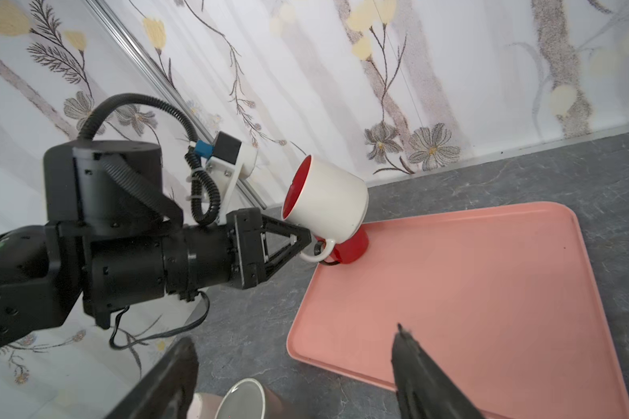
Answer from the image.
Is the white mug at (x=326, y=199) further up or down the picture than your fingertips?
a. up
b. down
a
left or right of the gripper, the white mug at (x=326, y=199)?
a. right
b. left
a
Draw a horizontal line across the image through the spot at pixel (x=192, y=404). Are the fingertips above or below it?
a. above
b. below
a
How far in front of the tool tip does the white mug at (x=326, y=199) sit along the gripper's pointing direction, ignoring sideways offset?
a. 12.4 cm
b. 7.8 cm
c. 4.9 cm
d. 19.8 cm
d
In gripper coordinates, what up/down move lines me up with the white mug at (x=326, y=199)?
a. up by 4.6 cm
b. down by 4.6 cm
b
